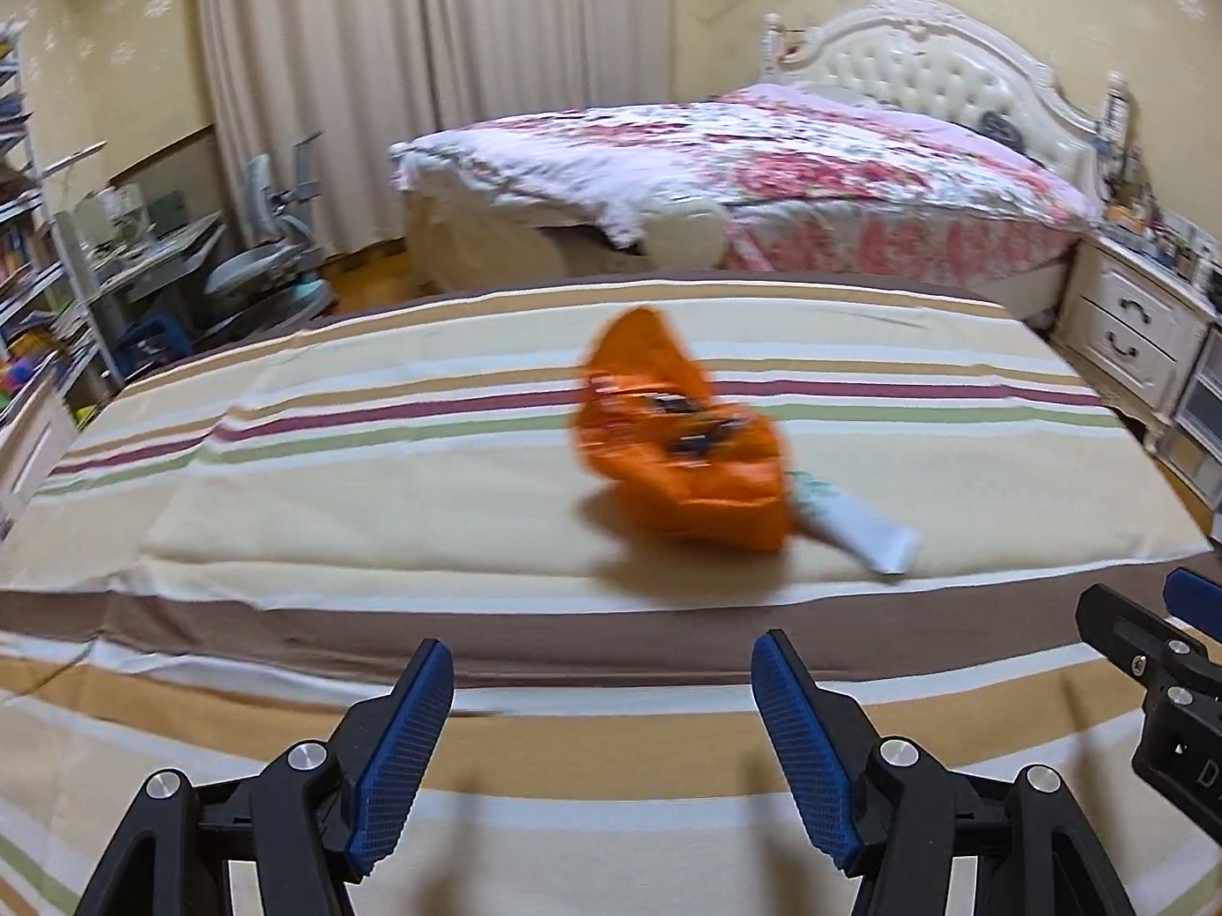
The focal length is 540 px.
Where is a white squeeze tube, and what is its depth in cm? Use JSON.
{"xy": [825, 513], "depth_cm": 17.1}
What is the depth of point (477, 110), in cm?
208.8
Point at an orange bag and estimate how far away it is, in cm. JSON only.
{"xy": [693, 465], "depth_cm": 15.8}
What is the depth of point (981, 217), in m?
0.746
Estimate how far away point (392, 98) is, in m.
1.865
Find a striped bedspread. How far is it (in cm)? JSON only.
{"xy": [605, 879], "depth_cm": 10.7}
